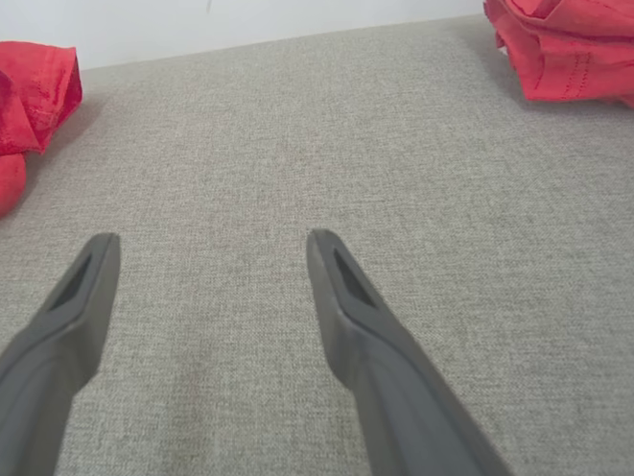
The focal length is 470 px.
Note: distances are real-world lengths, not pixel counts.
**Next, the distance between the point at <206, 212> and the point at <260, 250>.**
About 4 cm

**Who's farther from the camera here, the point at <502, 338> or the point at <206, 212>?**
The point at <206, 212>

**Which is further into the scene, the point at <531, 396> or the point at <243, 183>?**
The point at <243, 183>

**Which lies at a shorter distance from the camera: the point at <596, 267> or the point at <406, 57>?**
The point at <596, 267>

**i need the depth for the point at <260, 250>**
About 19 cm

**If you measured straight from the point at <406, 57> to the point at <596, 267> with a ruler, what would you get?**
About 20 cm

